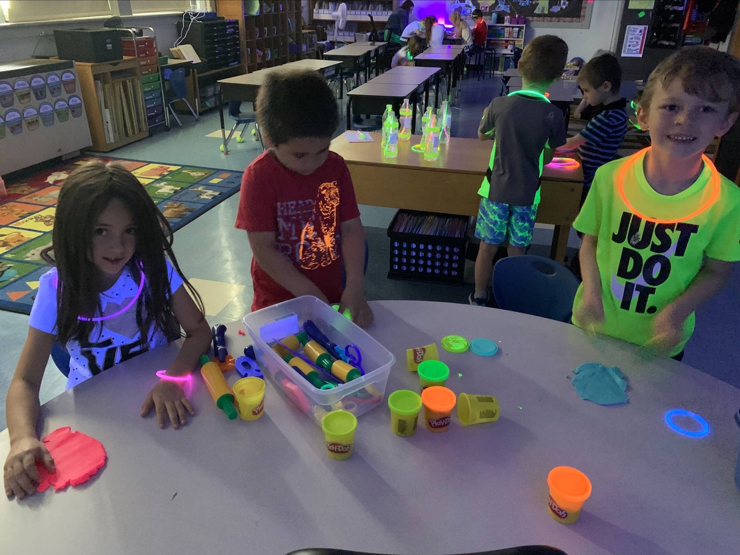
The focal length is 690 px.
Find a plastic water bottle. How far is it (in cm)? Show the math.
Position in the image: (432, 139)
Edges: (431, 160), (433, 114)
Size in pixels = sqrt((433 - 431)^2 + (160 - 114)^2) = 46 px
Actual size: about 17.8 cm
Distance from the camera = focal length * actual size / size in pixels = 690 * 17.8 / 46 = 267.0 cm
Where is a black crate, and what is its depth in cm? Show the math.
Position in the image: (427, 253)
Edges: (391, 249), (464, 257)
Size in pixels = sqrt((464 - 391)^2 + (257 - 249)^2) = 73 px
Actual size: about 29.0 cm
Distance from the camera = focal length * actual size / size in pixels = 690 * 29.0 / 73 = 274.1 cm
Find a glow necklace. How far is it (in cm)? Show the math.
Position in the image: (673, 220)
Edges: (616, 185), (718, 194)
Size in pixels = sqrt((718 - 616)^2 + (194 - 185)^2) = 102 px
Actual size: about 20.9 cm
Distance from the camera = focal length * actual size / size in pixels = 690 * 20.9 / 102 = 141.4 cm
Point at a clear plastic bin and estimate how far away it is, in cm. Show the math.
Position in the image: (338, 334)
Edges: (248, 314), (382, 397)
Size in pixels = sqrt((382 - 248)^2 + (397 - 314)^2) = 158 px
Actual size: about 29.2 cm
Distance from the camera = focal length * actual size / size in pixels = 690 * 29.2 / 158 = 127.5 cm
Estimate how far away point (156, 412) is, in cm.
120.4
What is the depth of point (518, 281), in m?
1.639
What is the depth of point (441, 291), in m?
2.707
